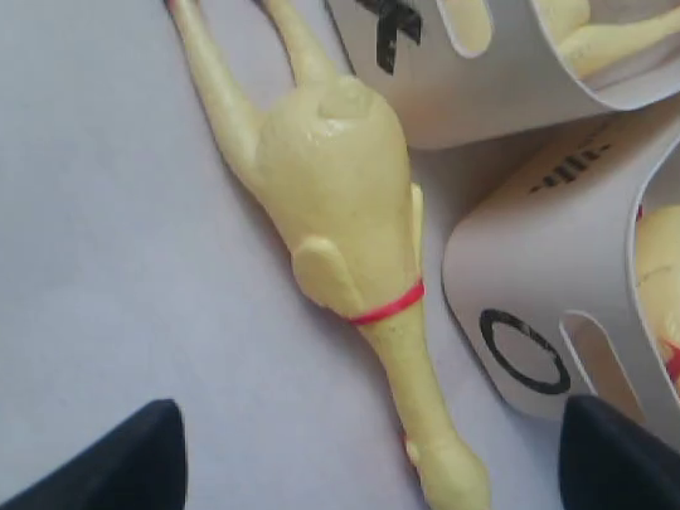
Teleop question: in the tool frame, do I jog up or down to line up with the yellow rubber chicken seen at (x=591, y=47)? It's up.
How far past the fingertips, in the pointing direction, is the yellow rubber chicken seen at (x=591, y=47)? I'd say 0.283 m.
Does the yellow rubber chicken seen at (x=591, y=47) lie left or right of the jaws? Confirmed: right.
